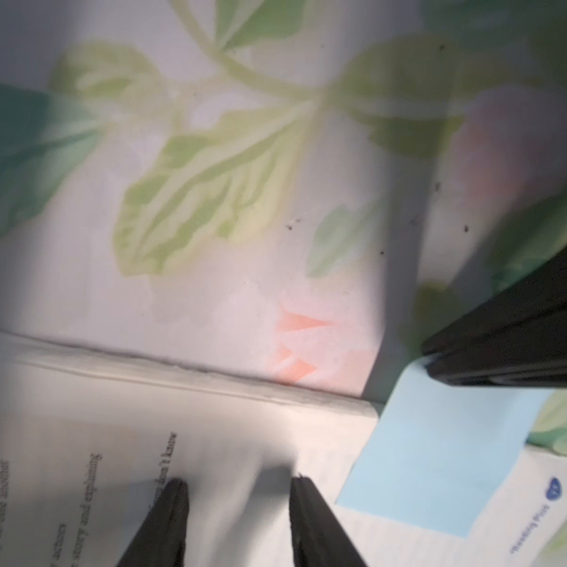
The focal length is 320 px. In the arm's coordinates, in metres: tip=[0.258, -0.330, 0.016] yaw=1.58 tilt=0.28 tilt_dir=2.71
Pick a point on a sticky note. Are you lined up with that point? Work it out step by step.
Sticky note: pixel (439, 455)
Going straight down, the gripper lands at: (243, 469)
Offset right in the image: about 0.065 m
Offset up in the image: about -0.003 m
Image right, in the arm's axes = (cos(yaw), sin(yaw)) = (cos(1.58), sin(1.58)) = (-0.009, 1.000)
Image up, in the arm's axes = (-sin(yaw), cos(yaw)) = (-1.000, -0.009)
Move = offset right * image right + offset up * image up = 0.065 * (-0.009, 1.000) + (-0.003) * (-1.000, -0.009) = (0.002, 0.065) m
Goal = tip + move = (0.258, -0.330) + (0.002, 0.065) = (0.260, -0.265) m
Length of the move = sqrt(0.002^2 + 0.065^2) = 0.065 m
Lined up (within 0.02 m)? 0.065 >= 0.02, so no
